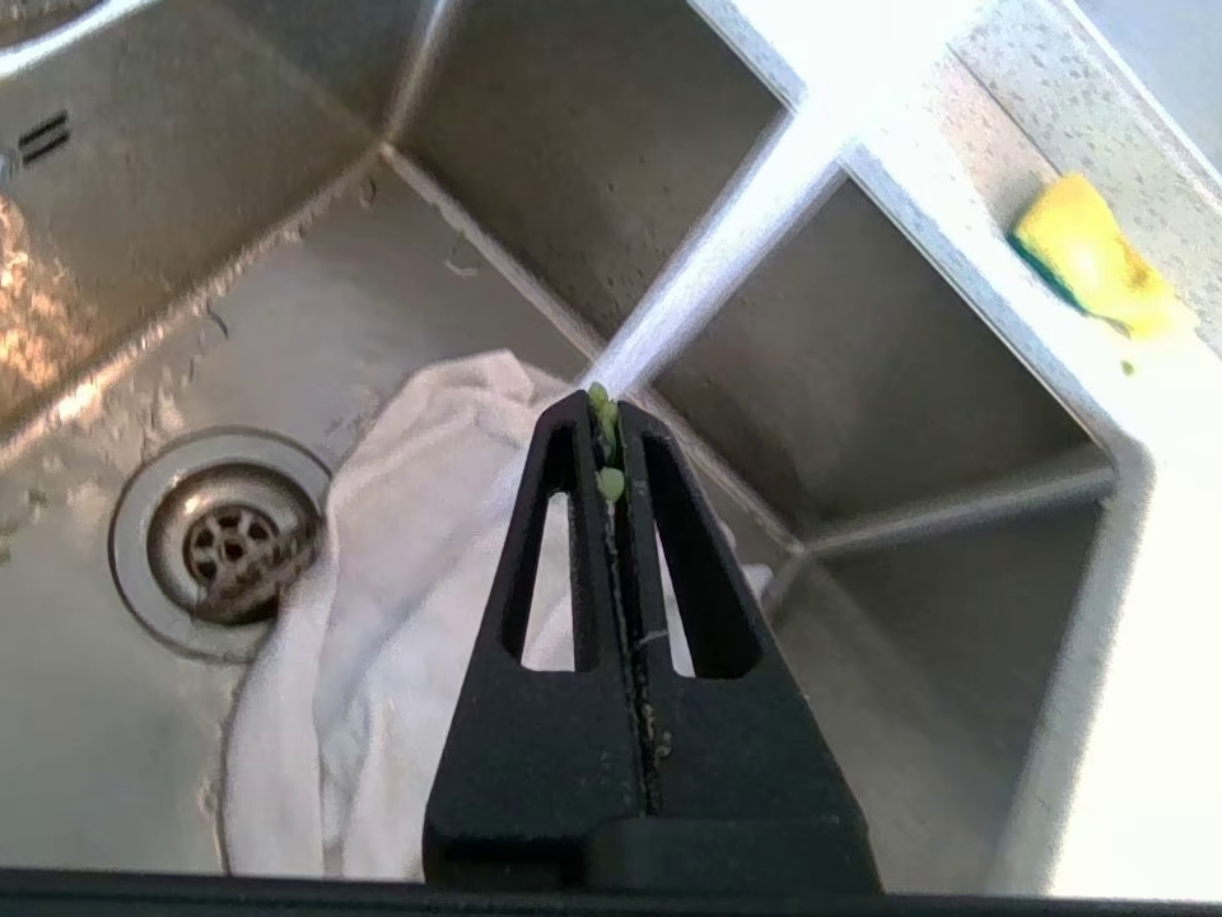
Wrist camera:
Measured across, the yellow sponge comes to 4.2 centimetres.
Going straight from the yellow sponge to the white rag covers 38.0 centimetres.
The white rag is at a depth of 45.5 centimetres.
